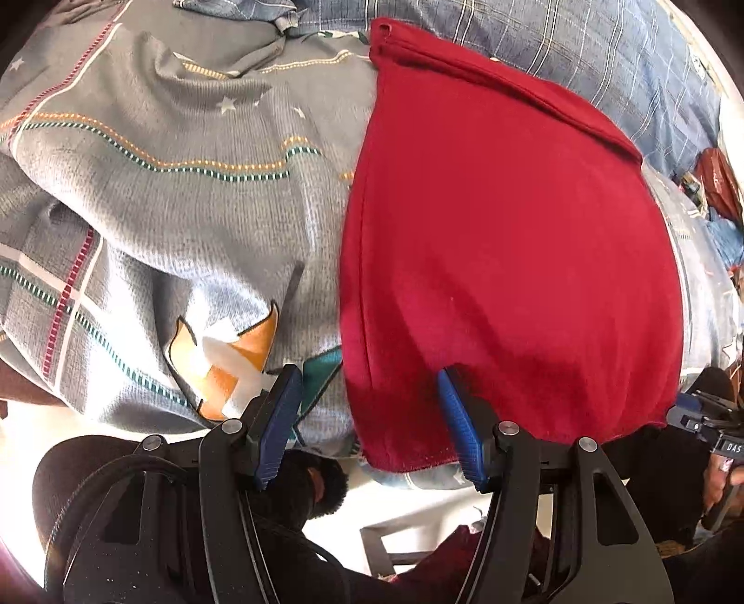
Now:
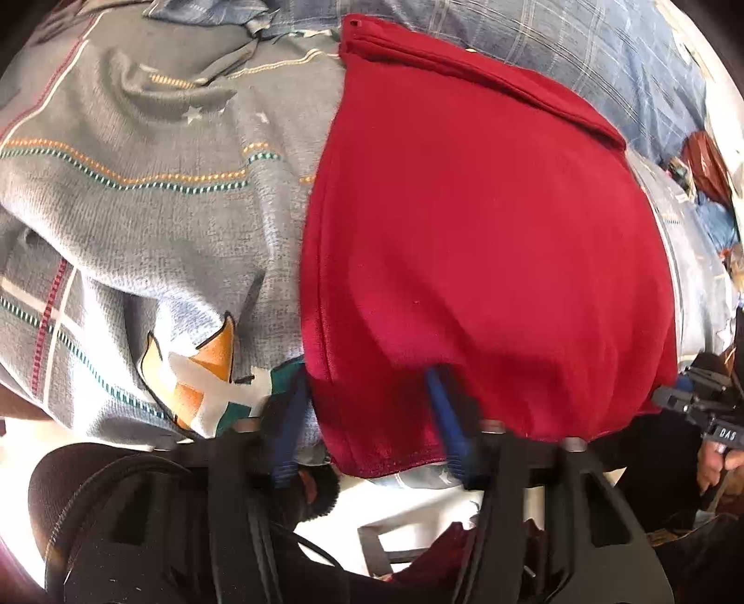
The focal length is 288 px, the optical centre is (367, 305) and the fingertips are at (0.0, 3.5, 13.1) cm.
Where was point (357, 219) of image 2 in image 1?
[395, 218]
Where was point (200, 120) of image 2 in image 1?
[234, 110]
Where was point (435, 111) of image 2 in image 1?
[466, 119]
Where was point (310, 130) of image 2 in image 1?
[347, 129]
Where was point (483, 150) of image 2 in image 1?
[511, 159]
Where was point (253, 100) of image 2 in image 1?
[288, 95]
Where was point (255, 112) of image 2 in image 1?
[293, 107]
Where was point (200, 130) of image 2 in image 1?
[234, 121]
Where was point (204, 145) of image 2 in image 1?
[240, 135]
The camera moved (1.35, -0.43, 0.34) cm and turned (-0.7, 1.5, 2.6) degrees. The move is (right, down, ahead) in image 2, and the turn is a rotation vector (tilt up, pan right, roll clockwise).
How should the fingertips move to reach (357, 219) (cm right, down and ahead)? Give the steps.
Match in image 1: (395, 218)
Lens distortion: small
With the camera's turn undone = (395, 218) rotated by (0.7, -1.5, -2.6) degrees = (383, 213)
Parallax in x = 383 - 357 = 26 px
Pixels from centre = 383 - 367 = 16 px
Depth = (focal length · move right - pixels from centre · move ahead) / parallax = (288 · 1.35 - 16 · 0.34) / 26 = (388.8 - 5.44) / 26 = 383.36 / 26 = 14.7 cm
Right of the camera = (x - centre x) · depth / focal length = (357 - 367) · 14.7 / 288 = -0.5 cm
Down from the camera = (y - centre y) · depth / focal length = (219 - 305) · 14.7 / 288 = -4.4 cm
From the fingertips = (right, down, depth) - fingertips = (-0.5, -4.4, 14.7) - (0.0, 3.5, 13.1) = (-0.5, -7.9, 1.6) cm
Between the fingers? no
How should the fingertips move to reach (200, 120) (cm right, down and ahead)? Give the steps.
Match in image 1: (234, 110)
Lens distortion: too large to triangulate
Depth ≈ 14.7 cm
Right of the camera ≈ -11.8 cm
Down from the camera ≈ -13.1 cm
From the fingertips = (right, down, depth) - fingertips = (-11.8, -13.1, 14.7) - (0.0, 3.5, 13.1) = (-11.8, -16.6, 1.6) cm
Between the fingers? no
